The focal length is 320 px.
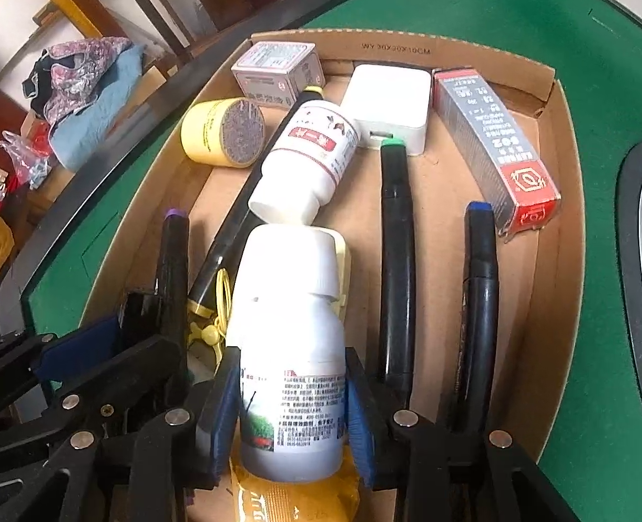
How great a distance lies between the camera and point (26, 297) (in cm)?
20.4

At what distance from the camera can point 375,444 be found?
7.0 centimetres

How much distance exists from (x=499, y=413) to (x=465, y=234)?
0.265 feet

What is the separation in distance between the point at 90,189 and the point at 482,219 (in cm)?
27.8

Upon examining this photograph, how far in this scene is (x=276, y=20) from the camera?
24.1 cm

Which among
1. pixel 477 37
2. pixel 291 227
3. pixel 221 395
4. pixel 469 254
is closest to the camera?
pixel 221 395

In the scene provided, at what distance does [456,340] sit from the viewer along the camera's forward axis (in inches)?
5.08

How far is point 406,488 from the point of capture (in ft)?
0.177

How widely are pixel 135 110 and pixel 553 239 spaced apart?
0.328 meters

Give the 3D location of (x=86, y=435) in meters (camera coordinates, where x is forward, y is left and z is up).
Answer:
(0.057, 0.058, -0.044)

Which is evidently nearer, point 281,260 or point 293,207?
point 281,260

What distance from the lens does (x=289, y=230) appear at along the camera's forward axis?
0.333 ft

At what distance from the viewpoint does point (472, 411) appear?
0.106 meters

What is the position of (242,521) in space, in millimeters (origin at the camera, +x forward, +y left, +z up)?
(91, 27, -98)

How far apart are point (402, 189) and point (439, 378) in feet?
0.277

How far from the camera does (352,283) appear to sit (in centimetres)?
14.7

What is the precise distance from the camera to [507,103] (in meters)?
0.161

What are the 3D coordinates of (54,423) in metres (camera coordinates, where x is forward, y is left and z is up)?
(0.063, 0.078, -0.049)

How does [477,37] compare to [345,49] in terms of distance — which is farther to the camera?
[477,37]

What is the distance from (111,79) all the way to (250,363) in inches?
59.26

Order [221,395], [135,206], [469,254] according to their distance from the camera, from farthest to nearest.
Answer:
1. [135,206]
2. [469,254]
3. [221,395]

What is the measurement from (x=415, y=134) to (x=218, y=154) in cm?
10.1

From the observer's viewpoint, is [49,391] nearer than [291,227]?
No
